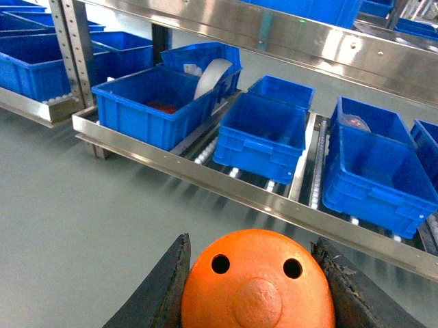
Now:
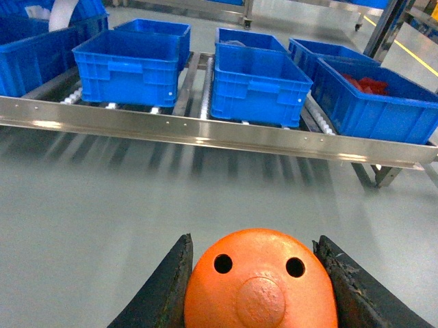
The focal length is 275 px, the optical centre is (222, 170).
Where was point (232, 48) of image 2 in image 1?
[355, 132]
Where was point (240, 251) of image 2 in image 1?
moved
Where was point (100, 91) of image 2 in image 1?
[230, 158]
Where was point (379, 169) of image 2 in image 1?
out of view
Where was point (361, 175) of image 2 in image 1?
out of view
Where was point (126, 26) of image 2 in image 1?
[257, 85]
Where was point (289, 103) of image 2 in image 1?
[408, 216]
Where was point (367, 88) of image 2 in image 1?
out of view
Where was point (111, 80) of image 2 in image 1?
[242, 152]
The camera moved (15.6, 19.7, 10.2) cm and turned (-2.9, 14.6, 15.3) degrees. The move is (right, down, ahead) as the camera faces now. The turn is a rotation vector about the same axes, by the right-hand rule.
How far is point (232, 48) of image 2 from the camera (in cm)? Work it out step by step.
In image 1: (355, 132)
Lens distortion: small
Corrected for the turn = (355, 132) rotated by (2.9, -14.6, -15.3) degrees = (263, 99)
Parallax in y = 99 - 48 = 51 px
Pixels from centre = 99 - 170 = -71 px
Depth = (focal length × move down - pixels from centre × move ahead) / parallax = (275 × 19.7 - (-71) × 10.2) / 51 = (5417.5 - (-724.2)) / 51 = 6141.7 / 51 = 120.4 cm
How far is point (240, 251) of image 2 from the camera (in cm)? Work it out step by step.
In image 1: it moved, so can't triangulate
Depth ≈ 8.0 cm
